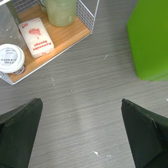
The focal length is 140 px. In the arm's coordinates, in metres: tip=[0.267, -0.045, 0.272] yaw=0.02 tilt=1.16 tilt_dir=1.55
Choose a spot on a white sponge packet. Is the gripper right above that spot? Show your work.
White sponge packet: pixel (35, 36)
Where the gripper would land: (74, 116)
Offset right in the picture ≈ -0.118 m
Offset up in the picture ≈ 0.222 m
Picture right, in the arm's axes = (cos(yaw), sin(yaw)) = (cos(0.02), sin(0.02)) = (1.000, 0.020)
Picture up, in the arm's axes = (-sin(yaw), cos(yaw)) = (-0.020, 1.000)
Move = offset right · picture right + offset up · picture up = -0.118 · (1.000, 0.020) + 0.222 · (-0.020, 1.000) = (-0.122, 0.220) m
Target = tip + move = (0.267, -0.045) + (-0.122, 0.220) = (0.145, 0.175) m
Distance to move = √((-0.122)² + 0.220²) = 0.252 m
Lined up (within 0.02 m)? 0.252 ≥ 0.02, so no
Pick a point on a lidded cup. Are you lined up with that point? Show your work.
Lidded cup: pixel (8, 57)
Where the gripper would land: (74, 116)
Offset right in the picture ≈ -0.166 m
Offset up in the picture ≈ 0.134 m
Picture right, in the arm's axes = (cos(yaw), sin(yaw)) = (cos(0.02), sin(0.02)) = (1.000, 0.020)
Picture up, in the arm's axes = (-sin(yaw), cos(yaw)) = (-0.020, 1.000)
Move = offset right · picture right + offset up · picture up = -0.166 · (1.000, 0.020) + 0.134 · (-0.020, 1.000) = (-0.169, 0.131) m
Target = tip + move = (0.267, -0.045) + (-0.169, 0.131) = (0.098, 0.086) m
Distance to move = √((-0.169)² + 0.131²) = 0.214 m
Lined up (within 0.02 m)? 0.214 ≥ 0.02, so no
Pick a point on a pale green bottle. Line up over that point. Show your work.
Pale green bottle: pixel (60, 10)
Where the gripper would land: (74, 116)
Offset right in the picture ≈ -0.046 m
Offset up in the picture ≈ 0.280 m
Picture right, in the arm's axes = (cos(yaw), sin(yaw)) = (cos(0.02), sin(0.02)) = (1.000, 0.020)
Picture up, in the arm's axes = (-sin(yaw), cos(yaw)) = (-0.020, 1.000)
Move = offset right · picture right + offset up · picture up = -0.046 · (1.000, 0.020) + 0.280 · (-0.020, 1.000) = (-0.052, 0.279) m
Target = tip + move = (0.267, -0.045) + (-0.052, 0.279) = (0.215, 0.234) m
Distance to move = √((-0.052)² + 0.279²) = 0.284 m
Lined up before moving (within 0.02 m)? 0.284 ≥ 0.02, so no
